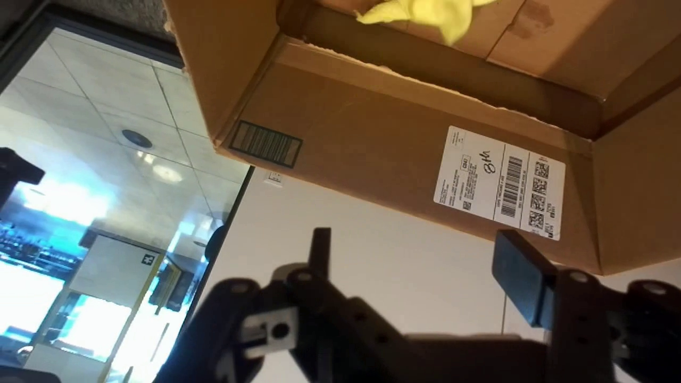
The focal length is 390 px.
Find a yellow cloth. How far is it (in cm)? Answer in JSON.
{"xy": [438, 17], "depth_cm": 42.7}
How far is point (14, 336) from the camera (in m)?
4.886
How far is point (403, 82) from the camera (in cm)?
47.9
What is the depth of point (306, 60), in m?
0.477
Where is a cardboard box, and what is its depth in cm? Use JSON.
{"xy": [348, 121], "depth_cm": 45.5}
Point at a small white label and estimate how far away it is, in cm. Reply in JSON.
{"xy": [500, 181], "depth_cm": 44.9}
